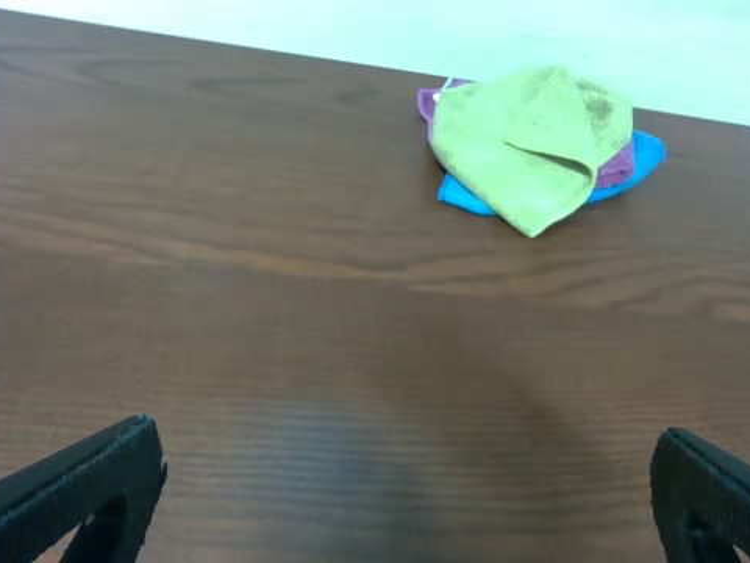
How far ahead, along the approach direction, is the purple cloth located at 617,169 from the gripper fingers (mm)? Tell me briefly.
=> About 342 mm along the axis.
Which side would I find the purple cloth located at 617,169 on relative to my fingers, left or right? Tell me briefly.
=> It's right for the purple cloth located at 617,169.
